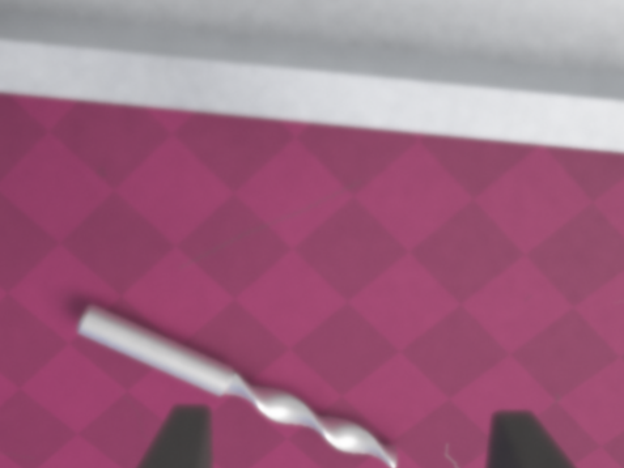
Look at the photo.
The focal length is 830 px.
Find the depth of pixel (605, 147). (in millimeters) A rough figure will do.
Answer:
107
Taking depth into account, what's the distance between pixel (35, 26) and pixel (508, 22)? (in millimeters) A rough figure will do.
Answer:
66
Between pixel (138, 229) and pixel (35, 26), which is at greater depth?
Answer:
pixel (138, 229)
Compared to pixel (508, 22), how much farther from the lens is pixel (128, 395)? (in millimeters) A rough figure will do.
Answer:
28
